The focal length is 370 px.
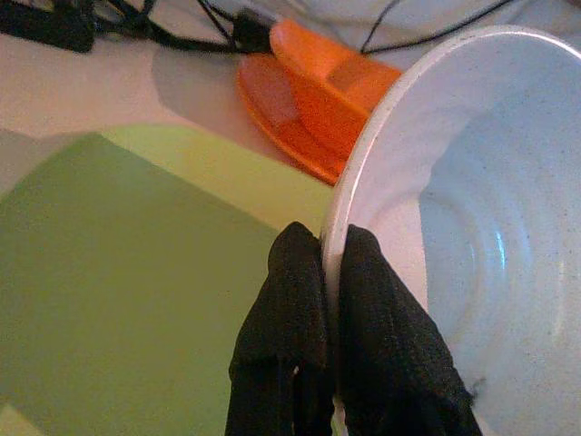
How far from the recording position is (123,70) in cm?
28.6

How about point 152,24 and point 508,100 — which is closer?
point 508,100

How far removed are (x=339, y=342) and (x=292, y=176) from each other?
0.195 meters

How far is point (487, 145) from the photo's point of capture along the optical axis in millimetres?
143

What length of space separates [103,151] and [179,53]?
7.22 inches

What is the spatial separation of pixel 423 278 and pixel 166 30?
0.362m

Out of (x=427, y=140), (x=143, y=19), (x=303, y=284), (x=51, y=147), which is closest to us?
(x=303, y=284)

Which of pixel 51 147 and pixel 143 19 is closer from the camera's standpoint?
pixel 51 147

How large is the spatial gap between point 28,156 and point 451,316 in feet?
0.708

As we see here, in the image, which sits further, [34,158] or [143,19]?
[143,19]

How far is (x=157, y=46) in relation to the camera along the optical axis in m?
0.337

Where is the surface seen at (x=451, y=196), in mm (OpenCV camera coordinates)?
(66, -11, 149)

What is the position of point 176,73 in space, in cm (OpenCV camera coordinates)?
(-9.9, -13.1, 31.8)

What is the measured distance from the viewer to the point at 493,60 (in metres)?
0.109

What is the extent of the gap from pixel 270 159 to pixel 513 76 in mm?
177

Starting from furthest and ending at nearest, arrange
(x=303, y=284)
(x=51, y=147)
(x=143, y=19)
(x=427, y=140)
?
(x=143, y=19) → (x=51, y=147) → (x=427, y=140) → (x=303, y=284)

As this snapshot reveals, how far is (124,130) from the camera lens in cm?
23.0

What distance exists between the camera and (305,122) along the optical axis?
292mm

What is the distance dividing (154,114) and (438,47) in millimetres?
220

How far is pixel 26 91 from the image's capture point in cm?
22.3

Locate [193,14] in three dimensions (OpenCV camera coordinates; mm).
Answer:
(-114, -246, 427)

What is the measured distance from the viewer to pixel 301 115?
0.964 feet

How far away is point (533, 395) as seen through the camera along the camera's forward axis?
146 millimetres
